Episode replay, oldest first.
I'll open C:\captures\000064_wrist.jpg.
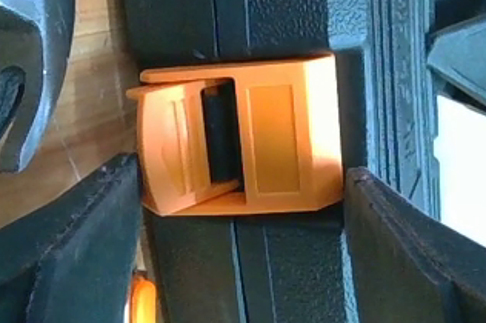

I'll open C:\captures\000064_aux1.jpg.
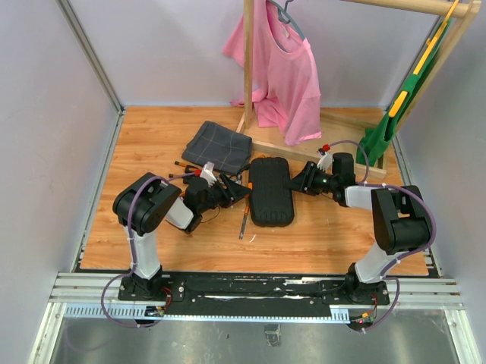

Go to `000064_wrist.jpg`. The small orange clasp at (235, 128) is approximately 47 millimetres in width.
